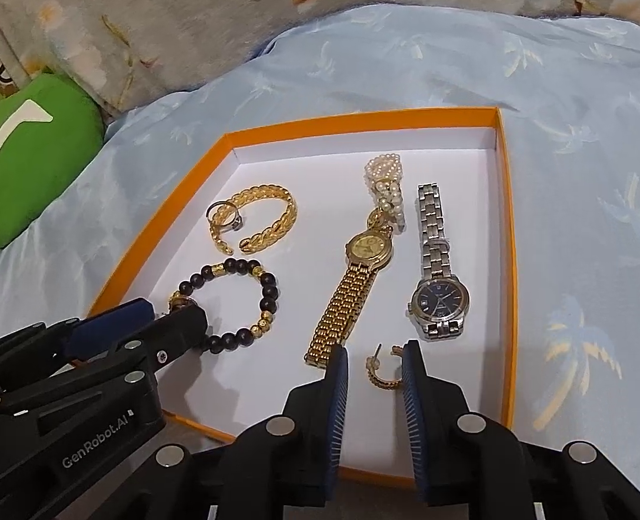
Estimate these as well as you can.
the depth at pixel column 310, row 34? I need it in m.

0.35

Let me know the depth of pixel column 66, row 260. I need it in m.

0.30

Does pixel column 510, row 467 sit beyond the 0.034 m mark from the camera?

yes

